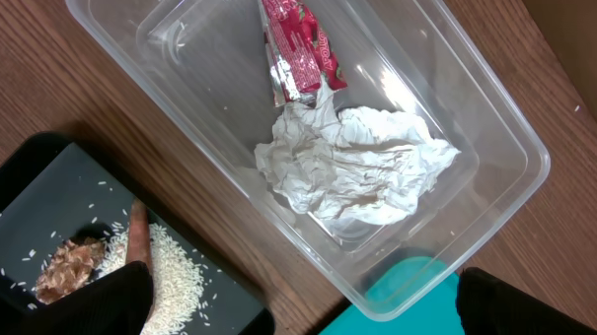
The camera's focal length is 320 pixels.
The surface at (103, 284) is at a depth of 3.0 inches.
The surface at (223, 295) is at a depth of 13.0 inches.
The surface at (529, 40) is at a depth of 13.0 inches.
